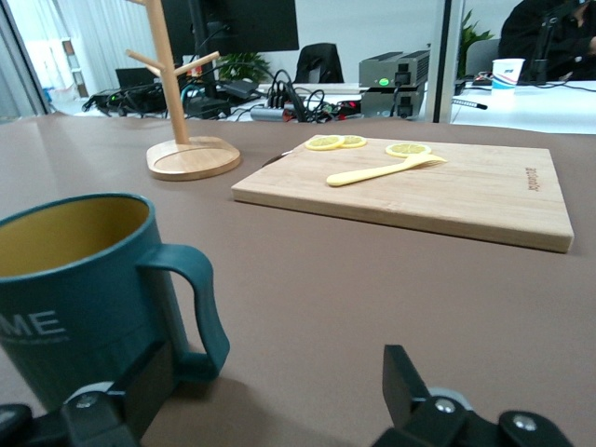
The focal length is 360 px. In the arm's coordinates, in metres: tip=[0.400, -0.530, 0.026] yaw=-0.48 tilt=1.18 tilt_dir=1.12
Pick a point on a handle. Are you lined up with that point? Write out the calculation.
Handle: pixel (348, 177)
Where the gripper would land, going straight down: (285, 412)
Gap right in the image: about 0.063 m
Gap up in the image: about 0.262 m
Image right, in the arm's axes = (cos(yaw), sin(yaw)) = (cos(-0.48), sin(-0.48)) = (0.887, -0.462)
Image up, in the arm's axes = (-sin(yaw), cos(yaw)) = (0.462, 0.887)
Move = gap right * image right + gap up * image up = 0.063 * (0.887, -0.462) + 0.262 * (0.462, 0.887) = (0.177, 0.203) m
New position = tip + move = (0.400, -0.530) + (0.177, 0.203) = (0.577, -0.327) m
Length of the move = sqrt(0.177^2 + 0.203^2) = 0.269 m
Lined up (within 0.02 m)? 0.269 >= 0.02, so no
